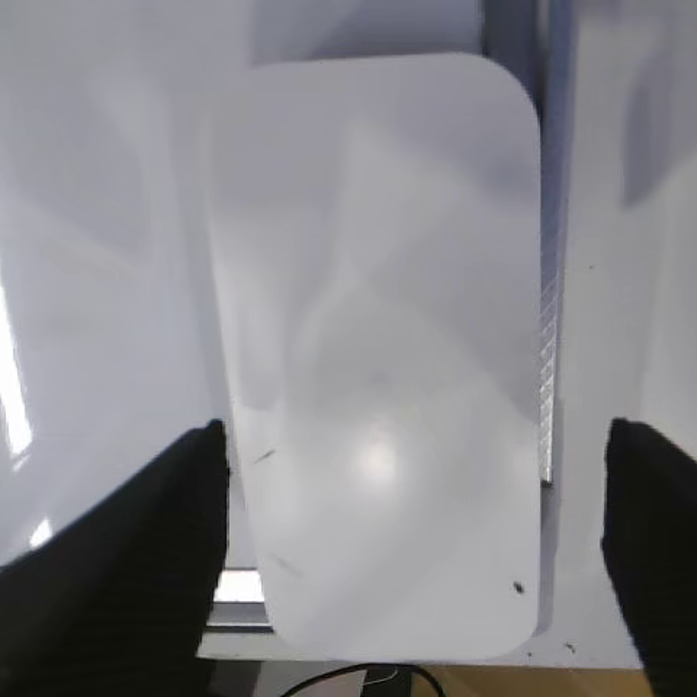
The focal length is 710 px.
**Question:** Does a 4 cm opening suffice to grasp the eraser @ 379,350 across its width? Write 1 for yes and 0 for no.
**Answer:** 0

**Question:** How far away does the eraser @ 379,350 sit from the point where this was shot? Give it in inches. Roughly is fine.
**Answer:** Looks like 5 in.

